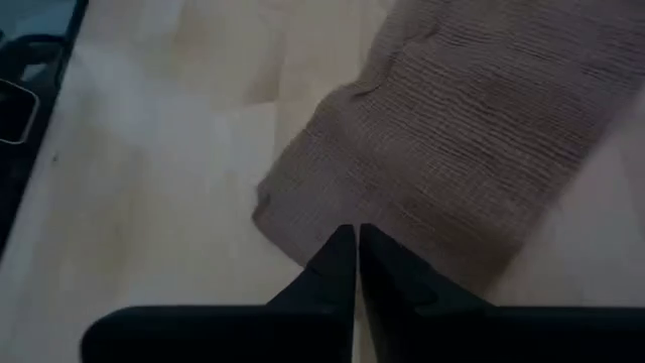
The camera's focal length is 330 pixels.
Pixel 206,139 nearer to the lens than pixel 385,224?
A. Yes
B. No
B.
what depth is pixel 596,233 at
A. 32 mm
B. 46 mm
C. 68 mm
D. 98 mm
D.
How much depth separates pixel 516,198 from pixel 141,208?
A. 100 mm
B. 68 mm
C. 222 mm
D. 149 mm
B.
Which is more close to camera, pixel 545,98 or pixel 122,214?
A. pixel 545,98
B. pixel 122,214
A.
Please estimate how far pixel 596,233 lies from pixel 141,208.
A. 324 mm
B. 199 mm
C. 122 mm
B.
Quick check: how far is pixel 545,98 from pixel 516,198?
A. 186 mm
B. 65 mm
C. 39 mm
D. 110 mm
C.
